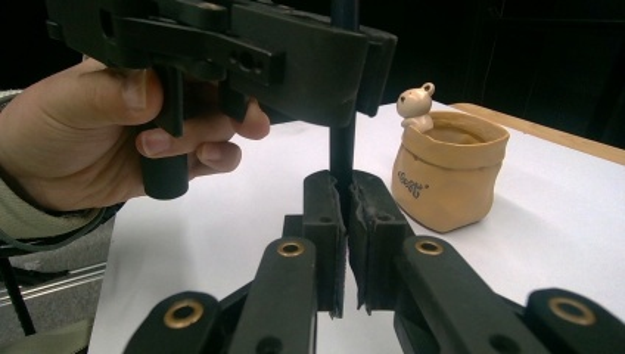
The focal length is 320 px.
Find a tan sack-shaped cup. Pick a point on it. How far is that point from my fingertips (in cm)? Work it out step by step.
Where the fingertips would meet: pixel (337, 201), depth ≈ 11.2 cm
Tan sack-shaped cup: pixel (450, 157), depth ≈ 22.3 cm
Forward = object depth - fingertip depth = 22.3 - 11.2 = 11.1 cm
Right of the fingertips ≈ 8.8 cm
Down from the fingertips ≈ -2.3 cm
Straight-line distance = √(forward² + right² + down²) = √(11.1² + 8.8² + (-2.3)²) = 14.4 cm
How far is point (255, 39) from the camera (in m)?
0.085
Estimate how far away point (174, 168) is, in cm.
17.4
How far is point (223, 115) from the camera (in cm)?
16.5
